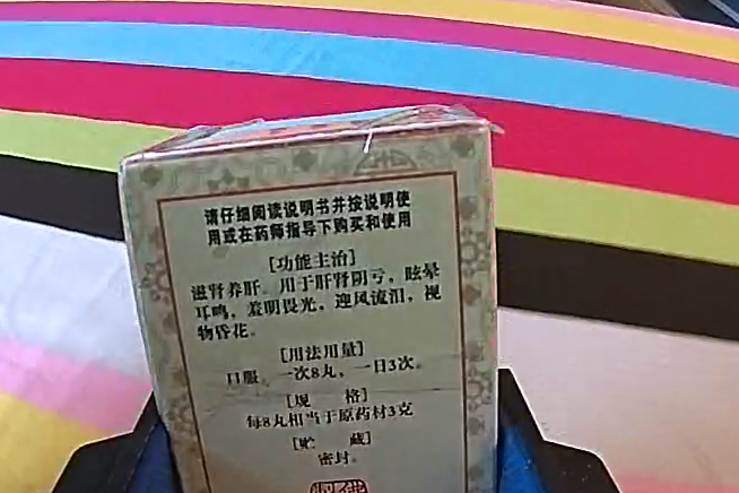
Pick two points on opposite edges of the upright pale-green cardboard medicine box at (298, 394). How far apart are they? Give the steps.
Real size ≈ 4.8 cm
Edges: (158, 409), (496, 375)
Apparent size = √((496 - 158)² + (409 - 375)²) = 340 px
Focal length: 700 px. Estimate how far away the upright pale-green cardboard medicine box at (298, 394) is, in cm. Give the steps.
Depth = focal length · real size / apparent size = 700 · 4.8 / 340 = 9.9 cm
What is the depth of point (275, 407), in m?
0.094
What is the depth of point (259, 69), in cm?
39.2
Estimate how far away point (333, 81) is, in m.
0.377
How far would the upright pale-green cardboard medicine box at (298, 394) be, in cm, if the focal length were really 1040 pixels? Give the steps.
Depth = focal length · real size / apparent size = 1040 · 4.8 / 340 = 14.7 cm
